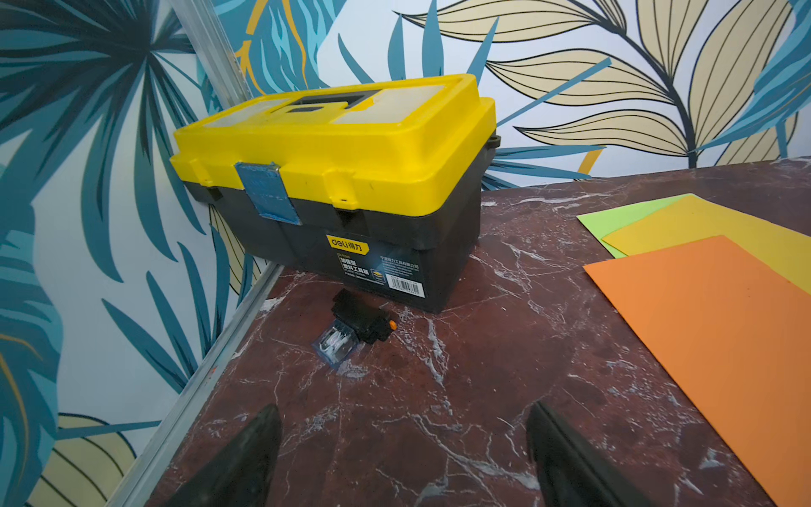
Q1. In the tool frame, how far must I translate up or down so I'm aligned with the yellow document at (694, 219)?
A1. down: 1.2 inches

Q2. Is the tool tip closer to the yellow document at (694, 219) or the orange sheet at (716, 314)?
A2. the orange sheet

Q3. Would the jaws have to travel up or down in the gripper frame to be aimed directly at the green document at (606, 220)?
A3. down

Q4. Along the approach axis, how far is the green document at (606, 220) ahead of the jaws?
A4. about 10.7 inches

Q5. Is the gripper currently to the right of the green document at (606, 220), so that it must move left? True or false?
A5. false

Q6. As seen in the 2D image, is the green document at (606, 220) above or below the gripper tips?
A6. above

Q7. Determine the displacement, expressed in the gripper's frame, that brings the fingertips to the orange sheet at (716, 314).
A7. right: 10.7 inches, then down: 2.7 inches, then forward: 5.3 inches

